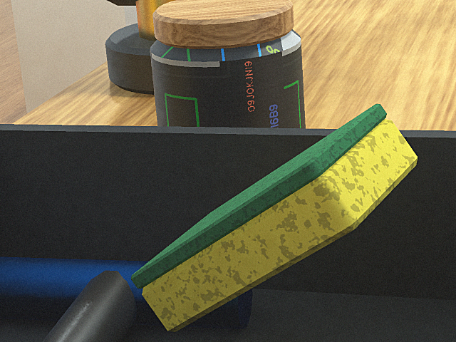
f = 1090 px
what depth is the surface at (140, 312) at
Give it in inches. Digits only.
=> 17.5
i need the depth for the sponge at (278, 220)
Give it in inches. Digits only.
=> 13.9
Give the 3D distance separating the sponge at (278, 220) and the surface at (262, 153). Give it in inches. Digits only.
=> 4.2
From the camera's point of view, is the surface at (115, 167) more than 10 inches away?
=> Yes
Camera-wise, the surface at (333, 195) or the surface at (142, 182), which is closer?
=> surface at (333, 195)
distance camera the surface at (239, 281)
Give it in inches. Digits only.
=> 14.6
